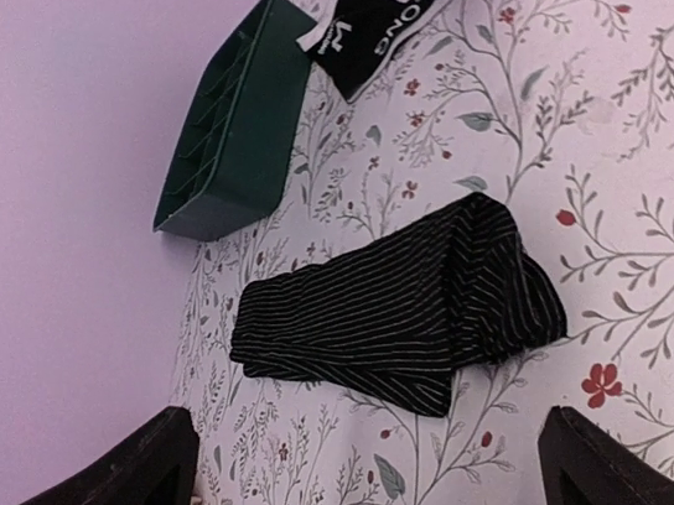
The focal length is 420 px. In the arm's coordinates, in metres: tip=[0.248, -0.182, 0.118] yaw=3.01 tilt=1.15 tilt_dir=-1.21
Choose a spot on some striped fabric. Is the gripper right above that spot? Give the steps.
Striped fabric: at (444, 296)
Spot straight below the gripper: (557, 419)
Gap right in the image: about -0.046 m
Gap up in the image: about 0.069 m
Image right, in the arm's axes = (cos(yaw), sin(yaw)) = (cos(3.01), sin(3.01)) = (-0.991, 0.131)
Image up, in the arm's axes = (-sin(yaw), cos(yaw)) = (-0.131, -0.991)
Move = gap right * image right + gap up * image up = -0.046 * (-0.991, 0.131) + 0.069 * (-0.131, -0.991) = (0.037, -0.074) m
Target = tip + move = (0.248, -0.182) + (0.037, -0.074) = (0.285, -0.256) m
Distance to move = sqrt(0.037^2 + (-0.074)^2) = 0.083 m
Lined up (within 0.02 m)? 0.083 >= 0.02, so no
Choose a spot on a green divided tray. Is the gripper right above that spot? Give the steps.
Green divided tray: at (227, 173)
Spot straight below the gripper: (557, 419)
Gap right in the image: about -0.248 m
Gap up in the image: about 0.225 m
Image right, in the arm's axes = (cos(yaw), sin(yaw)) = (cos(3.01), sin(3.01)) = (-0.991, 0.131)
Image up, in the arm's axes = (-sin(yaw), cos(yaw)) = (-0.131, -0.991)
Move = gap right * image right + gap up * image up = -0.248 * (-0.991, 0.131) + 0.225 * (-0.131, -0.991) = (0.216, -0.255) m
Target = tip + move = (0.248, -0.182) + (0.216, -0.255) = (0.464, -0.437) m
Distance to move = sqrt(0.216^2 + (-0.255)^2) = 0.334 m
Lined up (within 0.02 m)? 0.334 >= 0.02, so no
